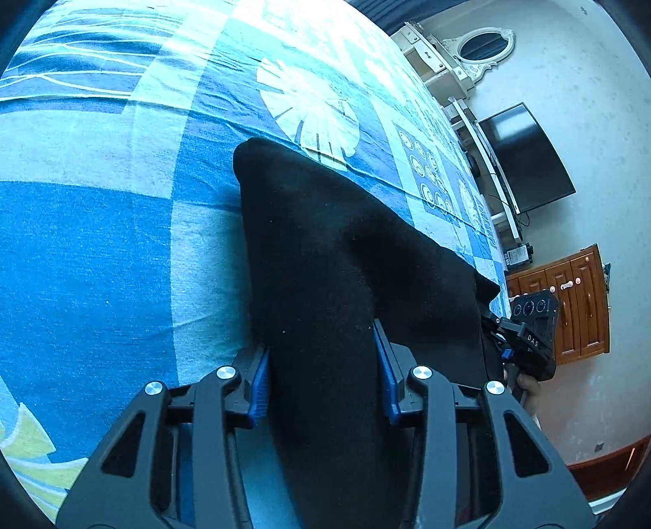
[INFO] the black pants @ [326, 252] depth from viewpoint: 8.9cm
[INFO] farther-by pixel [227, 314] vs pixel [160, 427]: 5.6cm
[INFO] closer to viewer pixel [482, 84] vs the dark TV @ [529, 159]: The dark TV @ [529, 159]
